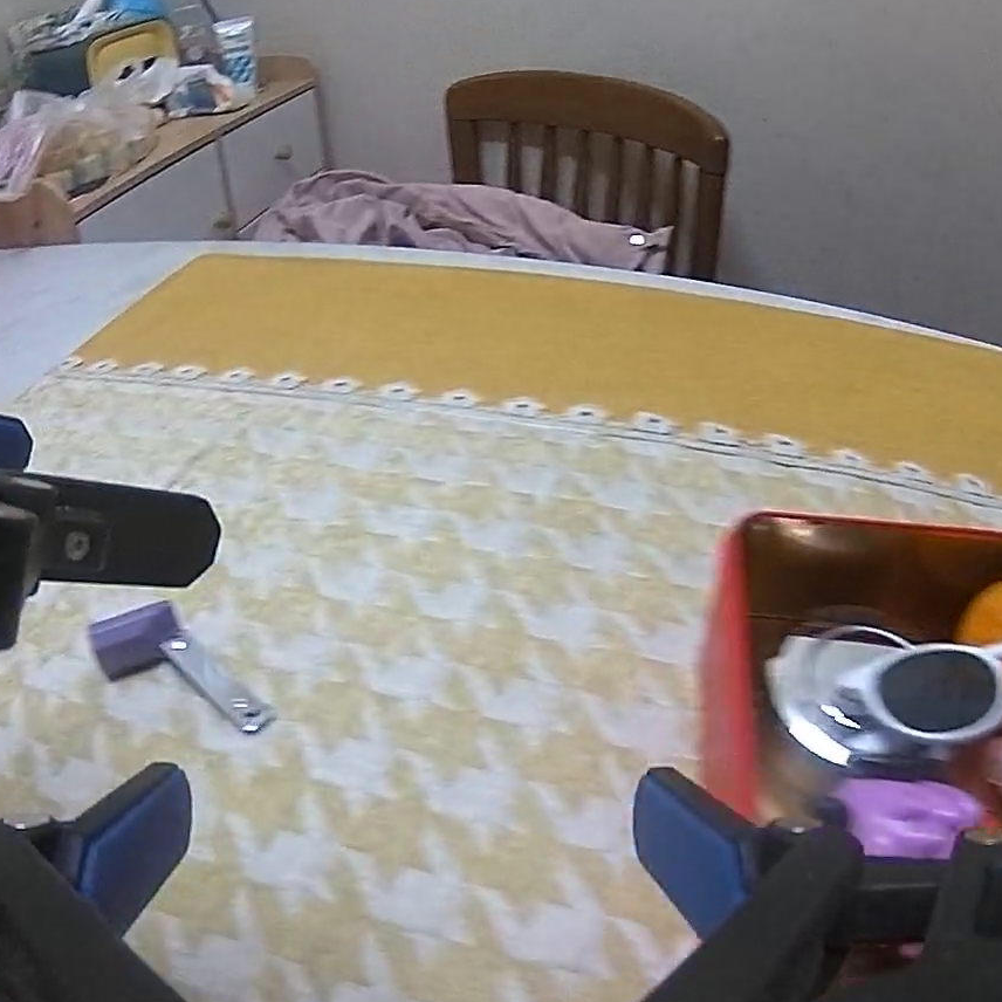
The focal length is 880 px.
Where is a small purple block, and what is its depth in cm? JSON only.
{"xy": [134, 639], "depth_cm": 33.8}
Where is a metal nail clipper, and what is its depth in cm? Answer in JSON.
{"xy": [219, 680], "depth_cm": 33.2}
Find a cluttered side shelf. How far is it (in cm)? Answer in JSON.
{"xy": [131, 95], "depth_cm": 92.4}
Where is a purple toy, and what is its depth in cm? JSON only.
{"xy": [904, 815], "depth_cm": 20.6}
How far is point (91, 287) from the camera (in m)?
0.665
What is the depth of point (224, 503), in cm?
42.4
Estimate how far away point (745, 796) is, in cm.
21.1
